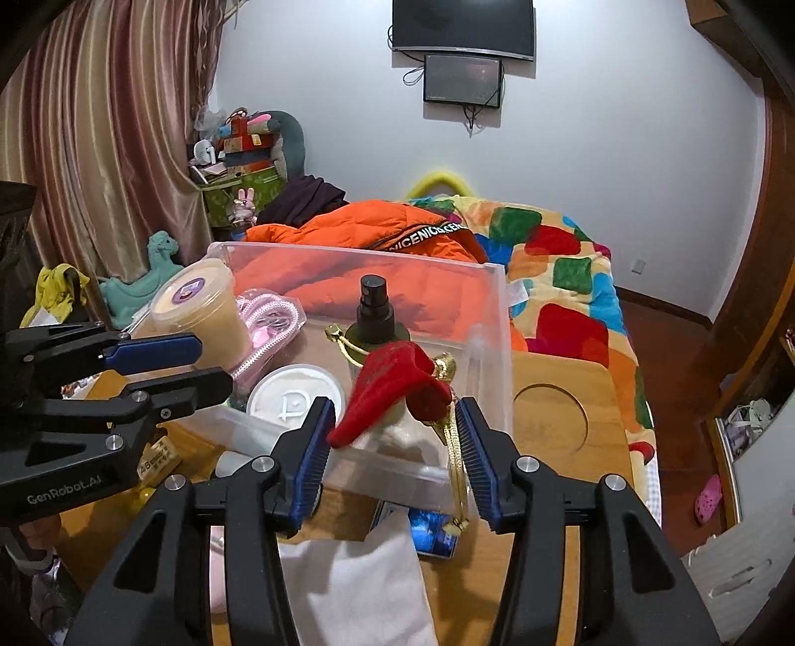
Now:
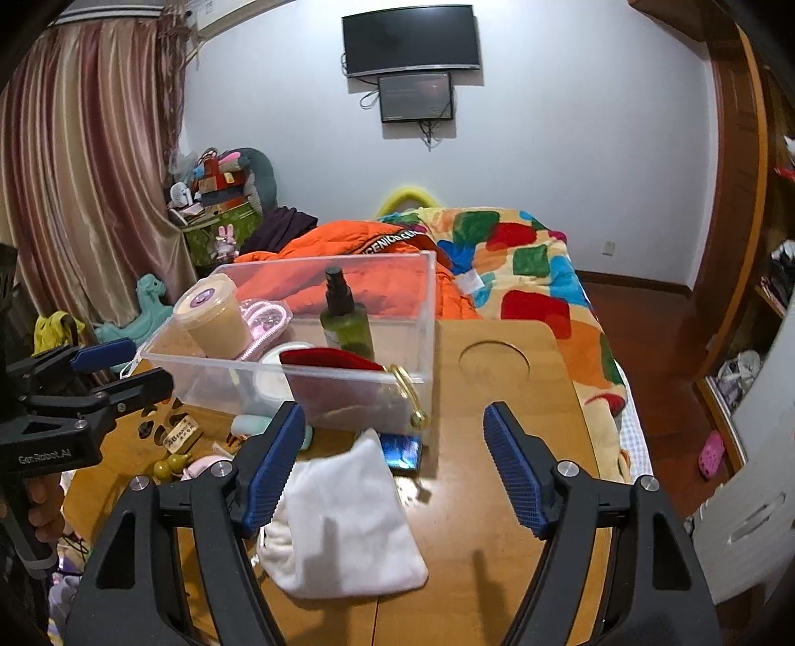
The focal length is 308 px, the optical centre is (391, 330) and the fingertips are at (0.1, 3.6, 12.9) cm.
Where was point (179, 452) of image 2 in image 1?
[153, 485]
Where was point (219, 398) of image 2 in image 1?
[207, 420]
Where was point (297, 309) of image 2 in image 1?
[313, 307]
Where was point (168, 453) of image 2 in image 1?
[139, 486]
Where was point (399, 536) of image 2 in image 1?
[420, 638]
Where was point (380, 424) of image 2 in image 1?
[412, 498]
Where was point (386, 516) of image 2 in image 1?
[410, 623]
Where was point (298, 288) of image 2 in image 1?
[316, 278]
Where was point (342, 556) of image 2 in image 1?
out of view
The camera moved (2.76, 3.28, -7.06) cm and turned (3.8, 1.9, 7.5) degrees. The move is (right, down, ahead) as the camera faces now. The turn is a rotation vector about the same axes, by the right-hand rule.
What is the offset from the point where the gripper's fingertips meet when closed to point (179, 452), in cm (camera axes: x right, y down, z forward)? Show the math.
Same point in image 1: (153, 485)
Lens distortion: too large to triangulate
Depth by eye ≈ 20.4 cm
Right of the camera ≈ -18.4 cm
Down from the camera ≈ 10.7 cm
From the fingertips = (right, down, depth) - fingertips = (-18.4, 10.7, 20.4) - (0.1, 3.6, 12.9) = (-18.5, 7.1, 7.5) cm
If I closed now, would that point be between the fingertips? no
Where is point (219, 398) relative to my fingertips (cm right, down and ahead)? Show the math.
Same point in image 1: (207, 420)
Lens distortion: too large to triangulate
Depth by eye ≈ 23.1 cm
Right of the camera ≈ -14.9 cm
Down from the camera ≈ 5.9 cm
From the fingertips = (right, down, depth) - fingertips = (-14.9, 5.9, 23.1) - (0.1, 3.6, 12.9) = (-15.0, 2.3, 10.2) cm
If I closed now, would that point be between the fingertips? no
